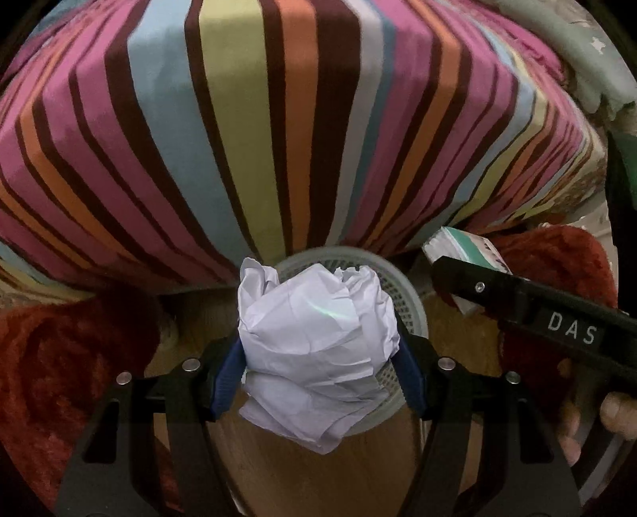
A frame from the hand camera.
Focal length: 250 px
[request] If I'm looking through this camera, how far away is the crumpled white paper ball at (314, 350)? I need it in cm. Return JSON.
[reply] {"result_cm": 8.4}
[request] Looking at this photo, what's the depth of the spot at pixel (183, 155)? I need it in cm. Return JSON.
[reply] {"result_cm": 11.7}
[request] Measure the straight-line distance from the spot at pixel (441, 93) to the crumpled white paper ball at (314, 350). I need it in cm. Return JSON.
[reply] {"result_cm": 16.3}
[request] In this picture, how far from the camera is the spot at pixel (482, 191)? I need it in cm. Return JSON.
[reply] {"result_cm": 24.5}
